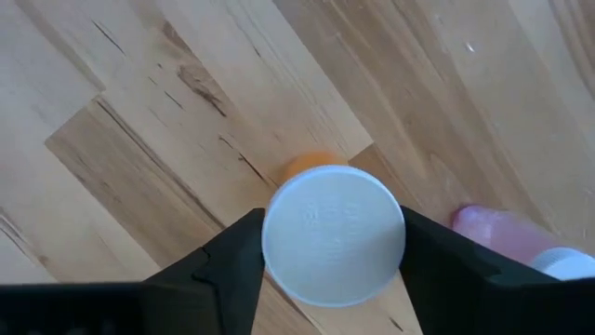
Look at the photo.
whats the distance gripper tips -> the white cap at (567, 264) Approximately 3.3 inches.
